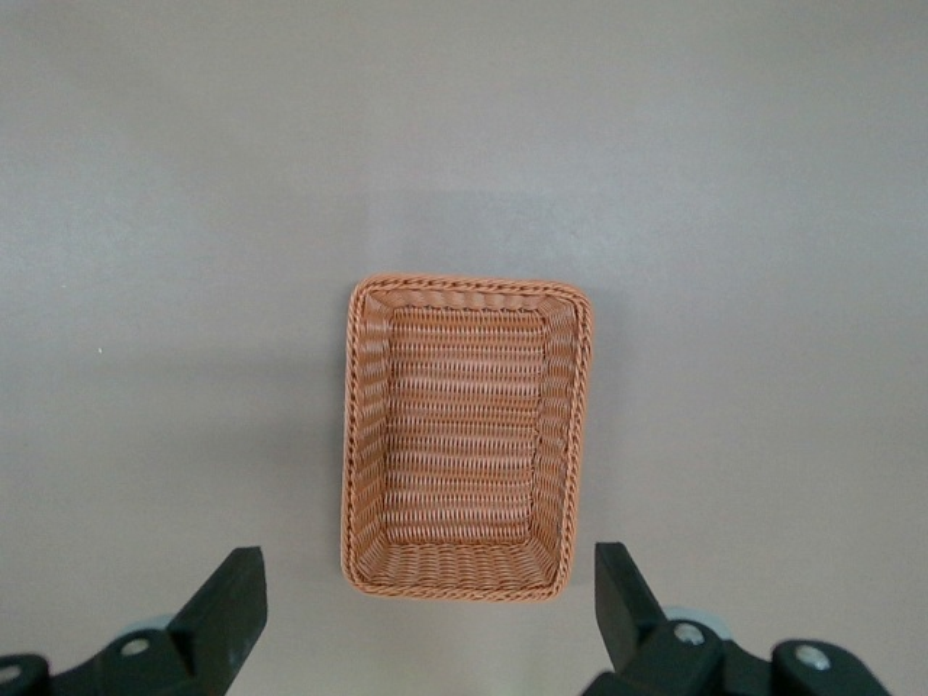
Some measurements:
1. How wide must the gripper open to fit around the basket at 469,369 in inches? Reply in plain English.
The basket at 469,369: about 9.4 inches.
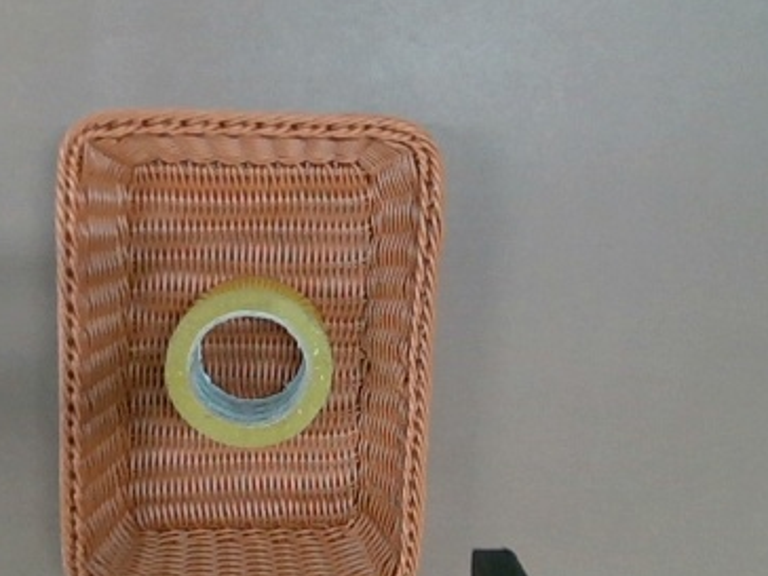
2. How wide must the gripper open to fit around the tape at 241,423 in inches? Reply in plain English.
The tape at 241,423: about 4.3 inches.
